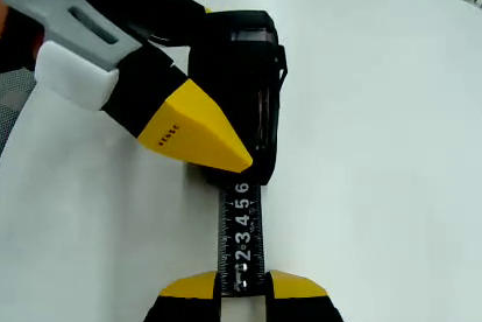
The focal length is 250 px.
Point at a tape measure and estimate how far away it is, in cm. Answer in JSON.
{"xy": [239, 229], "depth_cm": 12.1}
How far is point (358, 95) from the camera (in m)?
0.189
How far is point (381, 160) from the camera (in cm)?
15.7
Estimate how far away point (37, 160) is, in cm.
18.0
